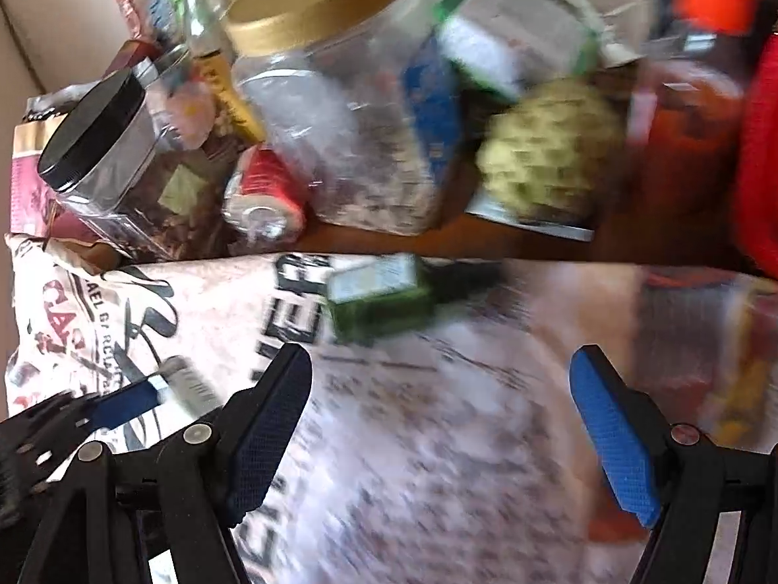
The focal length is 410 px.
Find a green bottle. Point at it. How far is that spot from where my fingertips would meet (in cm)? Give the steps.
Where the fingertips would meet: at (440, 359), depth ≈ 12.9 cm
Green bottle: at (391, 295), depth ≈ 19.9 cm
Ahead = object depth − fingertip depth = 19.9 − 12.9 = 7.0 cm
Right of the fingertips ≈ -2.3 cm
Down from the fingertips ≈ -1.3 cm
Total distance = √(ahead² + right² + down²) = √(7.0² + (-2.3)² + (-1.3)²) = 7.5 cm
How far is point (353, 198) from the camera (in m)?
0.248
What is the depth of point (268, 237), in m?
0.256
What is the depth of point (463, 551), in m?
0.152
